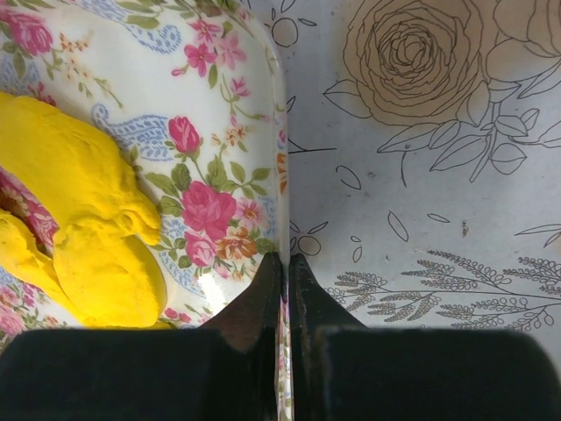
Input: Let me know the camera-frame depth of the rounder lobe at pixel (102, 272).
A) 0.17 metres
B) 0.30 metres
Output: A
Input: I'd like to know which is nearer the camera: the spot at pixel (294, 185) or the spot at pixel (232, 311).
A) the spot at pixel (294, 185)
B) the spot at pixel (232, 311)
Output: B
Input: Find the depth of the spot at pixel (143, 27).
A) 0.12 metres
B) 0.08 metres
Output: A
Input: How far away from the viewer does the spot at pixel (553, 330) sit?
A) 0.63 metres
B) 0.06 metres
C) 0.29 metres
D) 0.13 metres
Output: D
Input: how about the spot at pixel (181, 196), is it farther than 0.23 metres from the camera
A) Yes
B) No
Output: B
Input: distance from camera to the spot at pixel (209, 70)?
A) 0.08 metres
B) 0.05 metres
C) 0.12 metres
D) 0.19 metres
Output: C
